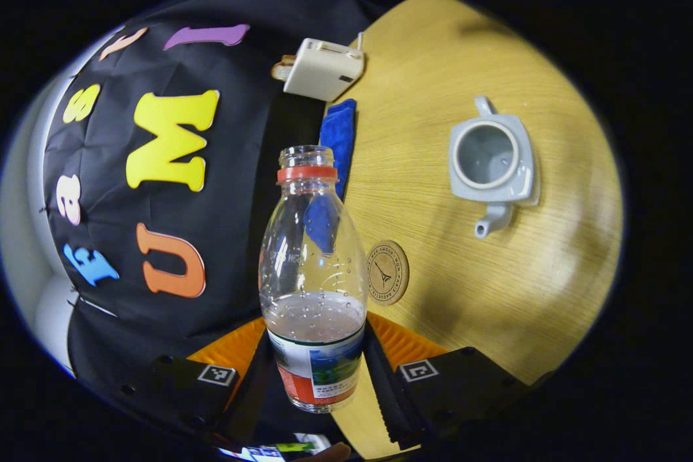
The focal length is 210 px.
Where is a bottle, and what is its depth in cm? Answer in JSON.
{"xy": [312, 261], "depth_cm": 9.1}
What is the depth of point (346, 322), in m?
0.093
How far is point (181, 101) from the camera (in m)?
0.414
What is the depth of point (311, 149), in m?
0.094
